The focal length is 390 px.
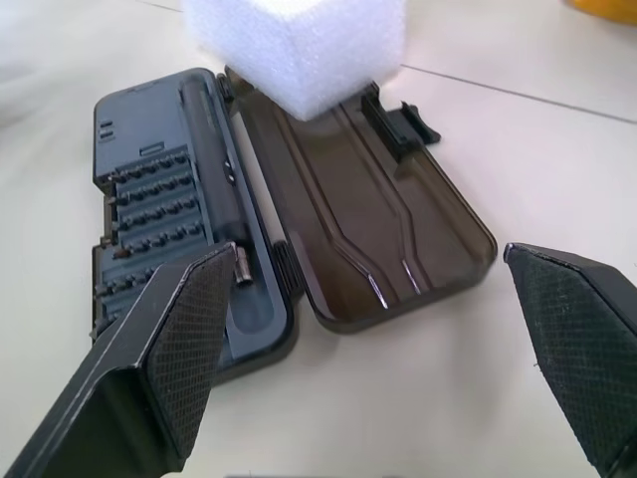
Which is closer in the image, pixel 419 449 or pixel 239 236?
pixel 419 449

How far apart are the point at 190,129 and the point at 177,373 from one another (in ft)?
0.605

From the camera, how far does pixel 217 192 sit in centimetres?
19.0

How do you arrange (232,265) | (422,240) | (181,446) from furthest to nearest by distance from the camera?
(422,240) → (232,265) → (181,446)

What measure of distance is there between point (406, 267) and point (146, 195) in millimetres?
136

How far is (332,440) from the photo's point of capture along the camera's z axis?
134mm

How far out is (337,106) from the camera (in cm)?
22.9

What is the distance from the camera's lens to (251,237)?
17.8 centimetres

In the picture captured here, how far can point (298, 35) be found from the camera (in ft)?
0.595

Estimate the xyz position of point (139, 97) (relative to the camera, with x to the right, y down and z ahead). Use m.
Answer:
(-0.114, -0.093, 0.257)

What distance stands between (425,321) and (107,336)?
0.124 m

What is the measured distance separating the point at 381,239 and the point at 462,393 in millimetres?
70

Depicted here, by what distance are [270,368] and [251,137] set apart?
0.134 m

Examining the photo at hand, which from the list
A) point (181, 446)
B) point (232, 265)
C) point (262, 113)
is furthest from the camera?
point (262, 113)

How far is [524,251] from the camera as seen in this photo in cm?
9.4

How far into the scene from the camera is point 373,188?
0.191 meters

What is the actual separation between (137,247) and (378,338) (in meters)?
0.117

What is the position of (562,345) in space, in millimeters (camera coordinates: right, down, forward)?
(50, 21, 77)

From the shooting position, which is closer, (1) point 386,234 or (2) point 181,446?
(2) point 181,446

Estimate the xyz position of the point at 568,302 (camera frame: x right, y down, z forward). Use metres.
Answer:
(0.050, 0.012, 0.075)

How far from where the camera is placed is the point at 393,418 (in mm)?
135

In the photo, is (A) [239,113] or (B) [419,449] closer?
(B) [419,449]

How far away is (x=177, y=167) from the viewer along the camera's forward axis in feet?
0.691
